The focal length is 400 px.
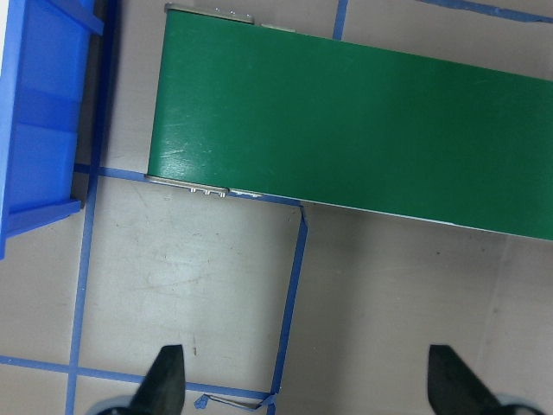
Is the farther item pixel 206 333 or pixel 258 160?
pixel 206 333

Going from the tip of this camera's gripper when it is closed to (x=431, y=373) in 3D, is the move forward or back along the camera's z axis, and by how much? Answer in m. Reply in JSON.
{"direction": "back", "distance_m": 0.018}

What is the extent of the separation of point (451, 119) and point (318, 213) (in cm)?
16.9

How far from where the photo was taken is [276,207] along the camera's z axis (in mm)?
457

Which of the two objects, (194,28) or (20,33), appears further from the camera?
(194,28)

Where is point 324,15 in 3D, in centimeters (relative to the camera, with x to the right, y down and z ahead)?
(4.9, -20.8, 43.0)

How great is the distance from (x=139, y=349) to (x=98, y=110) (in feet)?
0.92

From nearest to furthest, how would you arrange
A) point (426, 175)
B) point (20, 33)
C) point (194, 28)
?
point (20, 33)
point (194, 28)
point (426, 175)

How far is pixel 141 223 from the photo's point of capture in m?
0.46

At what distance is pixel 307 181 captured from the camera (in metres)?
0.38

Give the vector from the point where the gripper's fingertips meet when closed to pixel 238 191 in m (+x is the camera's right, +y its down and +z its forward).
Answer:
(-0.050, -0.074, 0.221)

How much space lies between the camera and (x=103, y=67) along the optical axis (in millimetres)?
431

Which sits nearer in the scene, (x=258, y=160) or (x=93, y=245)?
(x=258, y=160)

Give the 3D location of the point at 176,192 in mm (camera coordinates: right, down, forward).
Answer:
(-115, -19, 452)

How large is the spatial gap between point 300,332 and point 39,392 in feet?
1.05

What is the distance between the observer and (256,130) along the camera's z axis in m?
0.38

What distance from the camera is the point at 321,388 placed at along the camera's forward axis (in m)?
0.49

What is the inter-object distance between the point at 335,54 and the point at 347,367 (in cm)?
35.4

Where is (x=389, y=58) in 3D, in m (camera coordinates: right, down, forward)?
(0.102, -0.139, 0.370)

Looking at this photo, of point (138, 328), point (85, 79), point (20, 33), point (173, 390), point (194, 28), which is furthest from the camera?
point (138, 328)

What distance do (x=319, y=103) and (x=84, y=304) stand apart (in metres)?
0.35

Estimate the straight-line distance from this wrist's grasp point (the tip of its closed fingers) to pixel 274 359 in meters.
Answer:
0.34

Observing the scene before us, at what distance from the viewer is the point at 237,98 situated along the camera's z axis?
1.219 feet

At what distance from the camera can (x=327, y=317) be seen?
18.76 inches

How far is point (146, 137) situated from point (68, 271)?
180mm

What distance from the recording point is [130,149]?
444mm

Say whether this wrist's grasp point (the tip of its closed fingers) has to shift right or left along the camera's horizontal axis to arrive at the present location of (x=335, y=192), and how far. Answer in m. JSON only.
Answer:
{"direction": "right", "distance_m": 0.042}
